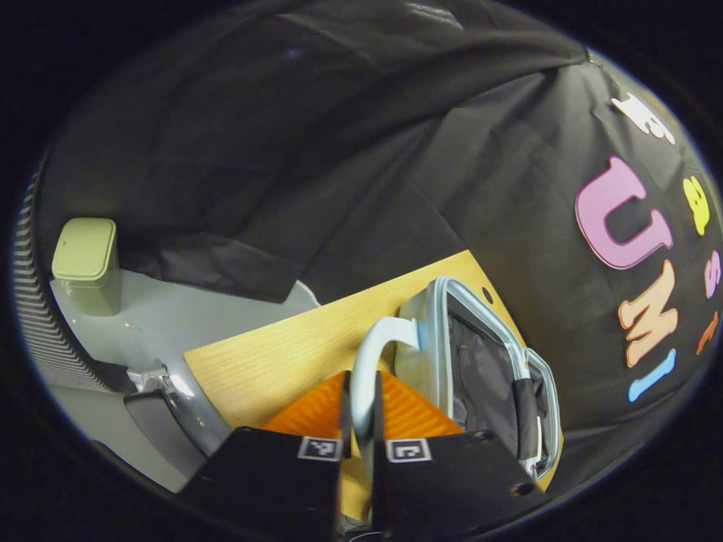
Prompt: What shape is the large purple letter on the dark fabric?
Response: Like a letter U

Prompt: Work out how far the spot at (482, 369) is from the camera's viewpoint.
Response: 0.232 m

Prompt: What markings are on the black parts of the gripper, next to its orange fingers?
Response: Each side has a small square black-and-white marker.

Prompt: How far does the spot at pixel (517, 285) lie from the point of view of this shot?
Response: 0.603 m

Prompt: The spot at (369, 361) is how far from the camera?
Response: 0.122 m

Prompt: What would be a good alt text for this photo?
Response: A gripper with orange fingers holds the pale blue handle of a case on a wooden surface, with dark fabric behind it.

